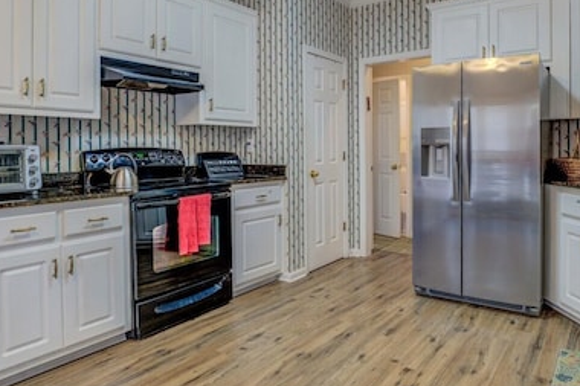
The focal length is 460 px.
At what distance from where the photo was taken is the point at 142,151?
3464 millimetres

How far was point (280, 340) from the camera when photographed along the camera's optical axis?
109 inches

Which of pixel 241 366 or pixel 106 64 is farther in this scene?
pixel 106 64

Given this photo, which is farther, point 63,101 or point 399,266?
point 399,266

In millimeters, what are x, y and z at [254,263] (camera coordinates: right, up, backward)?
(-271, -568, -3743)

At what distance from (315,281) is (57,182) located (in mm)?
2109

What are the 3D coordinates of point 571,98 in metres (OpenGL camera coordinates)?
(2.03, 0.68, -3.06)

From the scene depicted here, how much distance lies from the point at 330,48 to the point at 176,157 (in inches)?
78.6

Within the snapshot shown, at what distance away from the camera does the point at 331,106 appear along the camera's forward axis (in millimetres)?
4656

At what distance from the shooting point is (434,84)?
3248 mm

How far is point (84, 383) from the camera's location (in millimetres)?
2381

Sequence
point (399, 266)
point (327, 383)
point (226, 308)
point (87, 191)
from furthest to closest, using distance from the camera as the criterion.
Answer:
point (399, 266) → point (226, 308) → point (87, 191) → point (327, 383)

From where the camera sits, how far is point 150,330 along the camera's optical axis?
291cm

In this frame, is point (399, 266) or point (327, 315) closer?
point (327, 315)

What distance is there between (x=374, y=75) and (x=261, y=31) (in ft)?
7.94

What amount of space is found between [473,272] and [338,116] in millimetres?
2260

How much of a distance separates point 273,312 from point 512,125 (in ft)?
6.88

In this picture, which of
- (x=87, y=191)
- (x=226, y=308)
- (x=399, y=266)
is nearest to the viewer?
(x=87, y=191)

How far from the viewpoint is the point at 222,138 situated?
418 centimetres

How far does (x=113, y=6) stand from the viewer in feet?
9.97

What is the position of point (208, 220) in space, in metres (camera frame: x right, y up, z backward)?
(-0.54, -0.19, -3.19)

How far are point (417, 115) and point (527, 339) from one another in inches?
68.3

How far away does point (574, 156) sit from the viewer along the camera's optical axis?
3.32 metres
